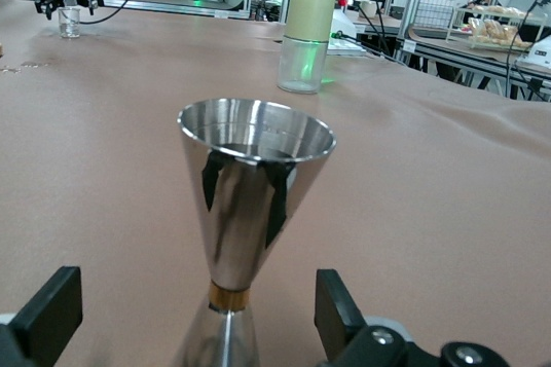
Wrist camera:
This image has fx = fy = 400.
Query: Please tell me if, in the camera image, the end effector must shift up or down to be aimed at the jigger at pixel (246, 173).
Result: Go up.
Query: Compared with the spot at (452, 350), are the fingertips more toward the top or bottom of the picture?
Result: The fingertips are nearer the top of the picture than the spot at (452, 350).
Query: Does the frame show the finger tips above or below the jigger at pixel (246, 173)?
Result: In the frame, the finger tips are below the jigger at pixel (246, 173).
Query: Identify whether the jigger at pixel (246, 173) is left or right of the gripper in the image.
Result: right
